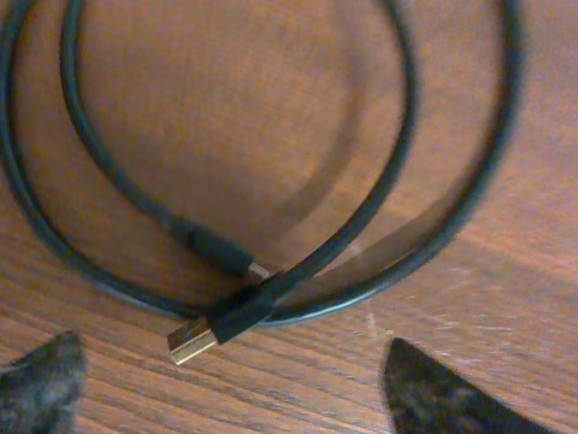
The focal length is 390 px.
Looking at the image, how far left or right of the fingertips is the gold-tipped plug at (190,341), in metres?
About 0.015 metres to the left, I think.
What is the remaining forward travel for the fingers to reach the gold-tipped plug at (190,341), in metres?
Around 0.021 metres to go.
